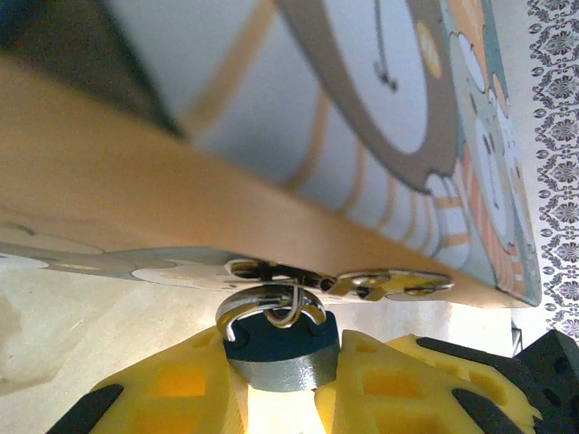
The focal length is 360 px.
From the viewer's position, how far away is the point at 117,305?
0.100 m

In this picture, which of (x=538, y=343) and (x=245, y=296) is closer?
(x=245, y=296)

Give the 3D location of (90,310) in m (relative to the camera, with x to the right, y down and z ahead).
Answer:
(-0.051, 0.024, 0.094)

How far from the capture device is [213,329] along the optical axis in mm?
90

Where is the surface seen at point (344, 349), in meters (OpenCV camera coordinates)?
(0.014, 0.029, 0.080)

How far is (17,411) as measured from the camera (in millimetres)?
82

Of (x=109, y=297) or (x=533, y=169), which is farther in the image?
(x=533, y=169)

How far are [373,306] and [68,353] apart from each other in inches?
6.41

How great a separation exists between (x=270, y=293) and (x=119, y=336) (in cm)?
5.2

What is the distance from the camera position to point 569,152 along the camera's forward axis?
503mm

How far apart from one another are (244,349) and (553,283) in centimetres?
63.6

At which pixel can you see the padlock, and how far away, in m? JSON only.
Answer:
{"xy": [276, 342], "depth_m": 0.078}

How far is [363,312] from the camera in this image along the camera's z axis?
0.201 metres

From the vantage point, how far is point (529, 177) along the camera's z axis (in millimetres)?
538

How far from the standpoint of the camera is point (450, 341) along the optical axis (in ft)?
1.032

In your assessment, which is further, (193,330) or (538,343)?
(538,343)

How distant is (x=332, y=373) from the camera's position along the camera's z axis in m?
0.083

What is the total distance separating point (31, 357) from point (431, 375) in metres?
0.091

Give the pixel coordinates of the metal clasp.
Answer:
[389, 283]
